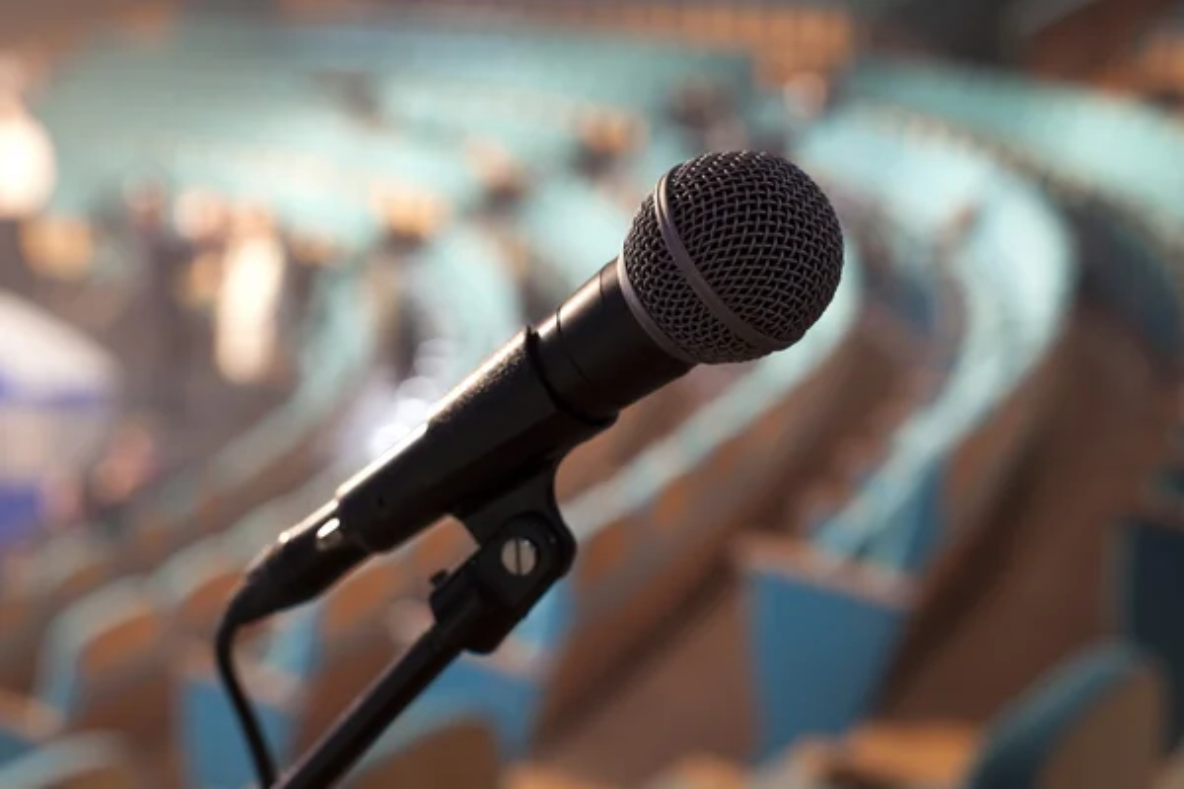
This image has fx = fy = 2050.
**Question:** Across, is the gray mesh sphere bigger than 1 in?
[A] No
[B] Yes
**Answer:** [B]

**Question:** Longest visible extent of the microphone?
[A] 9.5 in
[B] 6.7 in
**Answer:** [B]

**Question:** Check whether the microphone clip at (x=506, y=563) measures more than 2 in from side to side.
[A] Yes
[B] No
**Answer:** [B]

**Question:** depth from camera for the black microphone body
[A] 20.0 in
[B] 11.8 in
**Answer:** [A]

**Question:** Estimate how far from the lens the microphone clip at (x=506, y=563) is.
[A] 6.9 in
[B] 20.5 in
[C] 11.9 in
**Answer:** [B]

